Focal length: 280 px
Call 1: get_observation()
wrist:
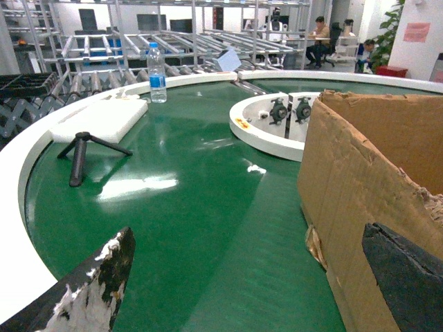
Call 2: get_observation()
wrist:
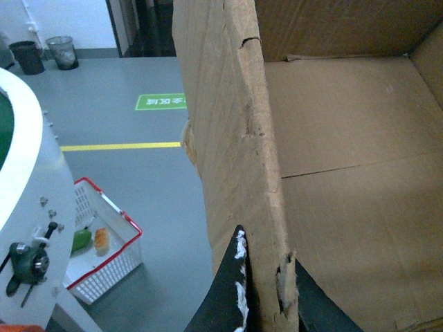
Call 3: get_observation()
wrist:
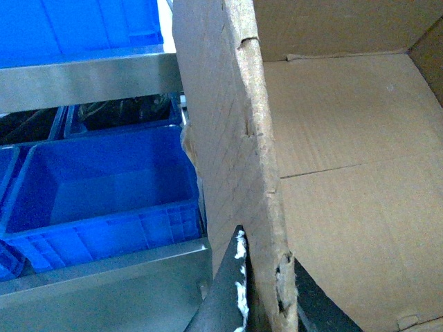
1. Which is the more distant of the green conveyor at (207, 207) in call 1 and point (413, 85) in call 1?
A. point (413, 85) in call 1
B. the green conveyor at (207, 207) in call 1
A. point (413, 85) in call 1
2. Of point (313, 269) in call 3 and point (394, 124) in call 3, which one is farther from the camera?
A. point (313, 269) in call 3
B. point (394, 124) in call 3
B. point (394, 124) in call 3
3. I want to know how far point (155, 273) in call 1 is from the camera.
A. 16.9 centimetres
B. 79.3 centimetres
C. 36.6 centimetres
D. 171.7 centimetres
C. 36.6 centimetres
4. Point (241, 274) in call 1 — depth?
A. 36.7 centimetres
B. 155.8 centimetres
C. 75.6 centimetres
A. 36.7 centimetres
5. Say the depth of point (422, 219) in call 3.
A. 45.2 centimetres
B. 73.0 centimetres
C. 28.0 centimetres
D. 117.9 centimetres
C. 28.0 centimetres
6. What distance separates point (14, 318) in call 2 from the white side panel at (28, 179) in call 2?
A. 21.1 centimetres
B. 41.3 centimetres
A. 21.1 centimetres
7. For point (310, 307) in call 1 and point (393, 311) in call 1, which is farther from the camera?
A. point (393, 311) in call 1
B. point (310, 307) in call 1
B. point (310, 307) in call 1
